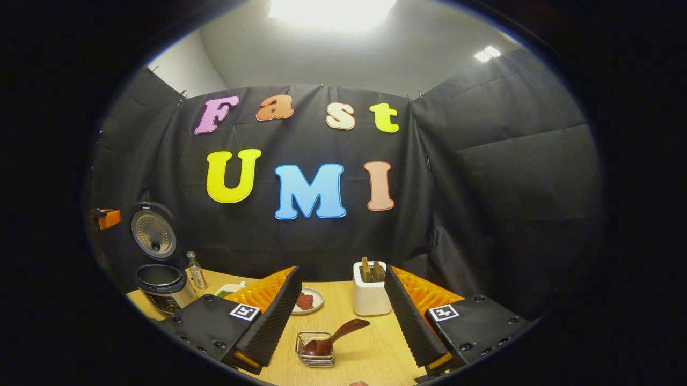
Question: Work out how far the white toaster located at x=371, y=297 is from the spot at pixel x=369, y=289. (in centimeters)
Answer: 3.6 centimetres

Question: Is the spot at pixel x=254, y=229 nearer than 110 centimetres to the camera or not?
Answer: yes

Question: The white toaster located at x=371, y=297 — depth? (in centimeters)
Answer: 41.8 centimetres

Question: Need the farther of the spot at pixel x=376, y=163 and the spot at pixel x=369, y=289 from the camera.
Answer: the spot at pixel x=376, y=163

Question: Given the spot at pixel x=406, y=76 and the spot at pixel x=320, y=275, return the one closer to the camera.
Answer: the spot at pixel x=320, y=275

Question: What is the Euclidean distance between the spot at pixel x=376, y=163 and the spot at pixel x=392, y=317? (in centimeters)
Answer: 87.7 centimetres

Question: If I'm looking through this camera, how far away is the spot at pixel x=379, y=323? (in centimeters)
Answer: 38.5 centimetres

